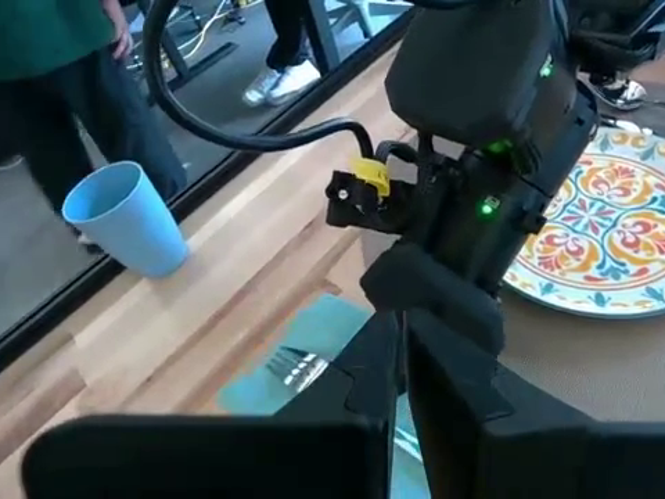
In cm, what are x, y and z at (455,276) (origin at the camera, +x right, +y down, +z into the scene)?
(5.3, 1.2, 19.3)

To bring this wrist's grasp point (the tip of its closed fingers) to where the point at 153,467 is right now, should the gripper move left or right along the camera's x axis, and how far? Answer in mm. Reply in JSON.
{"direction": "left", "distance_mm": 27}

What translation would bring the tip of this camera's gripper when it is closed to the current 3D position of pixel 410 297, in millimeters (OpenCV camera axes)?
(20, 0, 83)

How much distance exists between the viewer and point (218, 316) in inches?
16.03

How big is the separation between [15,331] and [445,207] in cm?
45.6

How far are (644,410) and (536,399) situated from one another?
277 millimetres

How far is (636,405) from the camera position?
273 mm

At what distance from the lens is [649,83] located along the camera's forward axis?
1.522ft

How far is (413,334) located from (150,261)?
0.403 metres

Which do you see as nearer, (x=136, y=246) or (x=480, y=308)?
(x=480, y=308)

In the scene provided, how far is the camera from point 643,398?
274mm

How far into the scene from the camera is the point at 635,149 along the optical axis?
395 mm

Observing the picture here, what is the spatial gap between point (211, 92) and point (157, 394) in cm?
247.1

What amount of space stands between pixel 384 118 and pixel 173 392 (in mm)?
374

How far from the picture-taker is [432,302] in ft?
0.616

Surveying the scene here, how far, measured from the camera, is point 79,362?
1.362 ft

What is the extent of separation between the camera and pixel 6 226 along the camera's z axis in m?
2.195

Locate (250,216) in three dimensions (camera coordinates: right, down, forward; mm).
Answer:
(-87, -35, 483)

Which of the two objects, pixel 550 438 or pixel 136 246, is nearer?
pixel 550 438

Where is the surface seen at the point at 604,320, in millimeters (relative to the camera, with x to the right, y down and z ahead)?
(194, 51, 311)

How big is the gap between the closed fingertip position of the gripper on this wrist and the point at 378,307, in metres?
0.090

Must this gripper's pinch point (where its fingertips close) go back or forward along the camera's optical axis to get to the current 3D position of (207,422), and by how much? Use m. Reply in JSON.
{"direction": "back", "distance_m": 0.074}

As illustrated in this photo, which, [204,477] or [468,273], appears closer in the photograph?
[204,477]

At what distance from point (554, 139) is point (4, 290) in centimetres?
222.7

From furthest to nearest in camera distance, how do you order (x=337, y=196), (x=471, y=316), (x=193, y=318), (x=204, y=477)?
(x=193, y=318), (x=337, y=196), (x=471, y=316), (x=204, y=477)

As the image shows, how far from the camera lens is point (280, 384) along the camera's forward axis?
34.2 cm

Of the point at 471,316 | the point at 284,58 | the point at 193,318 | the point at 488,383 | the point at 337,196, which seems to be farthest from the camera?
the point at 284,58
